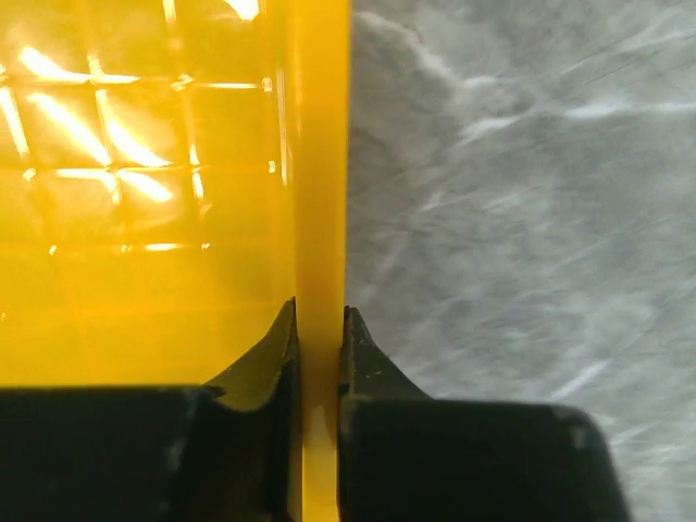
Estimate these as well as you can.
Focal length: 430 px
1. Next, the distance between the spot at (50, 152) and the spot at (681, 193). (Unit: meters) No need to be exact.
0.24 m
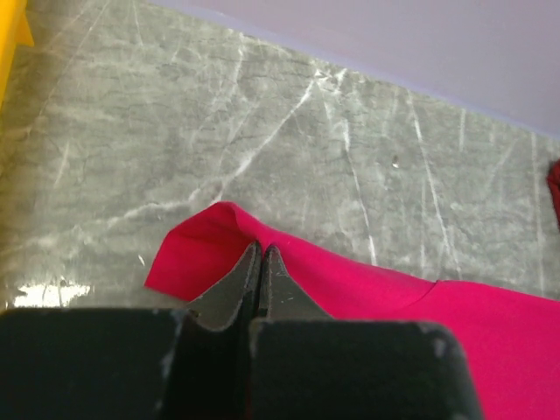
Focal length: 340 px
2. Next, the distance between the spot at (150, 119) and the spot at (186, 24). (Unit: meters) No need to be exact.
0.09 m
